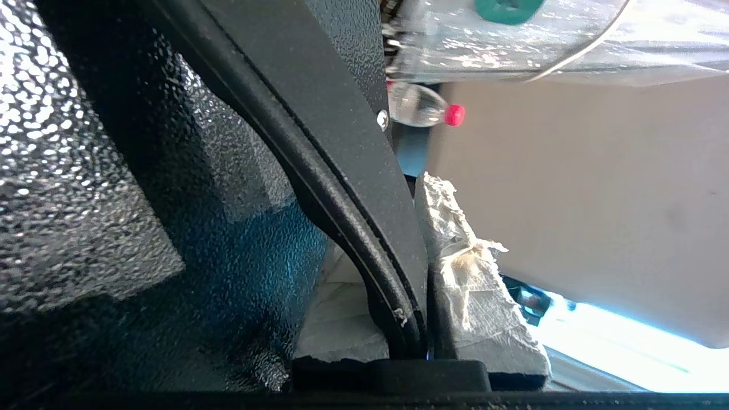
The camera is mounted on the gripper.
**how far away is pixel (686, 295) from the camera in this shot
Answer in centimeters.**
Approximately 55.9cm.

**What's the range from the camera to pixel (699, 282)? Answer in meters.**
About 0.546m.

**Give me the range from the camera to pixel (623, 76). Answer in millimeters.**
Estimated at 467mm.

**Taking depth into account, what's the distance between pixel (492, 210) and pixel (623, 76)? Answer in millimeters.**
About 280mm apart.

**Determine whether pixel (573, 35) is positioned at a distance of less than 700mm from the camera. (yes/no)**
Yes

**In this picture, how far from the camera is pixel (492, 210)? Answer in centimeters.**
Its depth is about 66.0cm.

